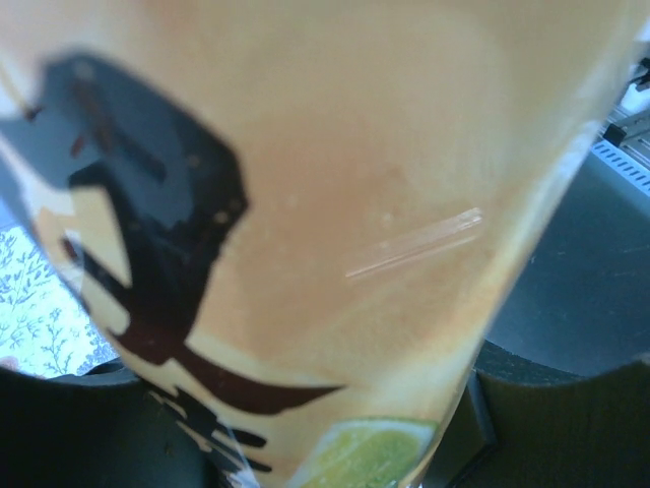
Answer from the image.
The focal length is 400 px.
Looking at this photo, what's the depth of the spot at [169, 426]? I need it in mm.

approximately 73mm

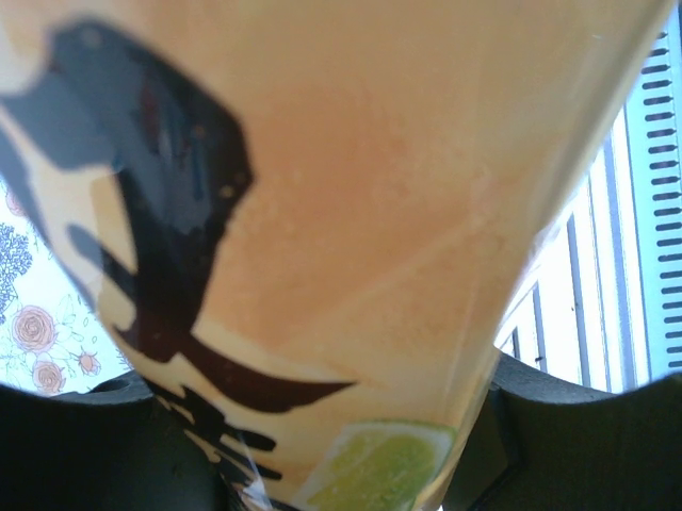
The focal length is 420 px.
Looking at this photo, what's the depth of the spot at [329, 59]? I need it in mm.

approximately 43mm

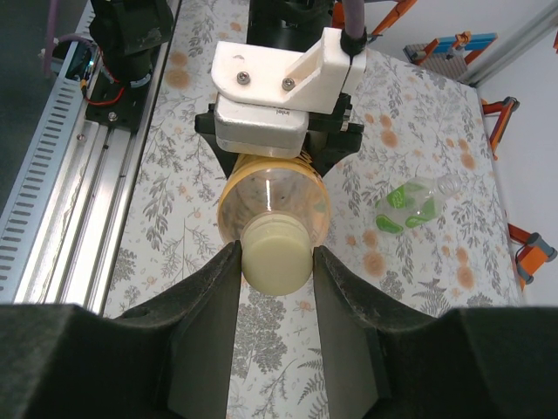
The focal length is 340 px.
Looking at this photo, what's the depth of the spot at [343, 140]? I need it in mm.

approximately 212mm

